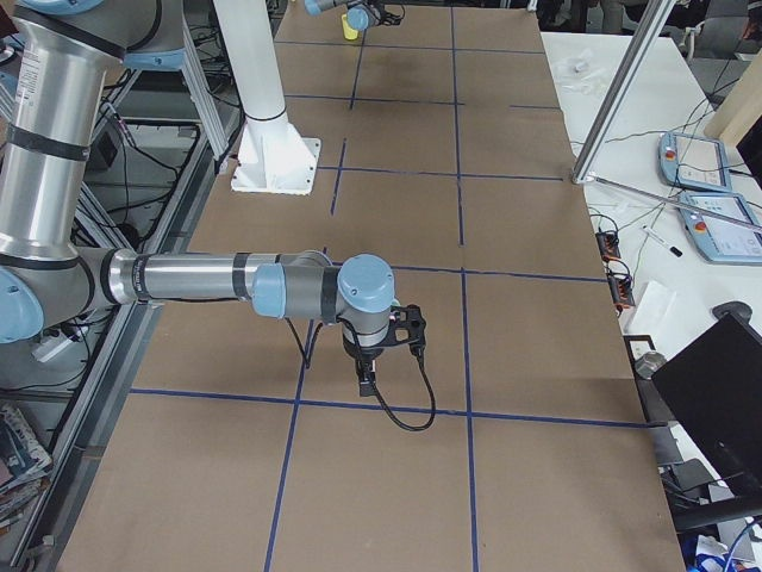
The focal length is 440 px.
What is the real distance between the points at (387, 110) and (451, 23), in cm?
74.7
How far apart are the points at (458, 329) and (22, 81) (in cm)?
95.0
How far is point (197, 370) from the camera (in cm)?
106.9
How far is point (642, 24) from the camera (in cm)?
104.9
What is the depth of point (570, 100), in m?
1.89
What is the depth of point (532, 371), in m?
1.07
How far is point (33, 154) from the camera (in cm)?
54.7
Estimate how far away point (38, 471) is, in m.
1.55
